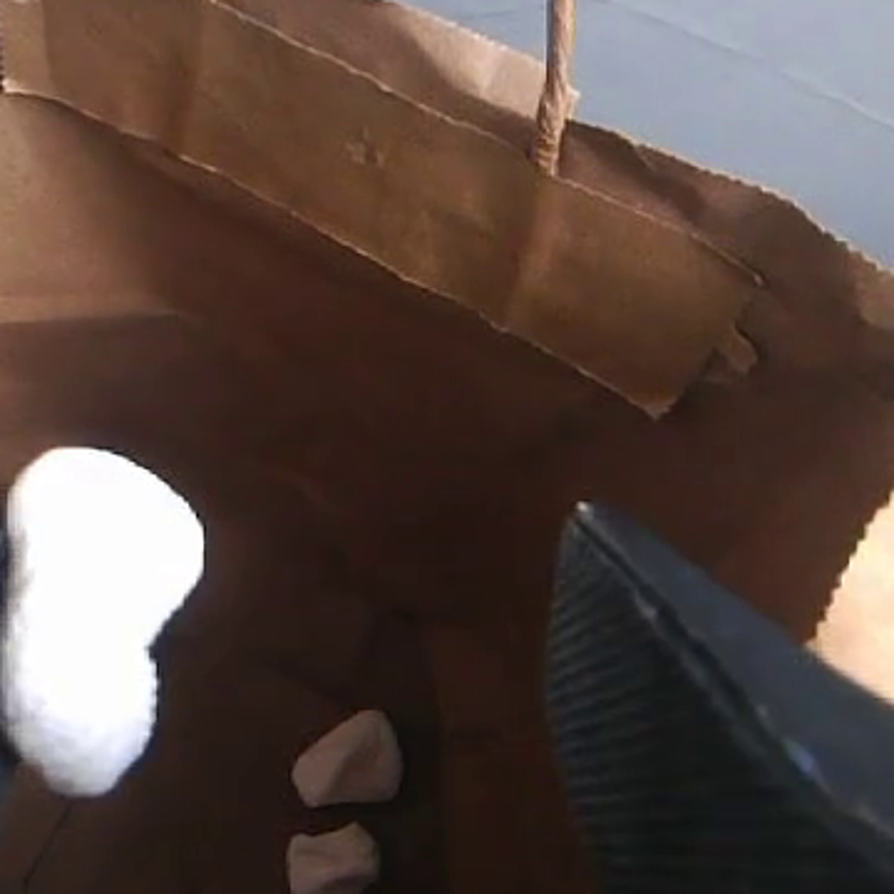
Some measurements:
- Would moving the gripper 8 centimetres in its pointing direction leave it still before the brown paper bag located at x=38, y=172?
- Yes.
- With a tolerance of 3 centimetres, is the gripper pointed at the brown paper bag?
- No.
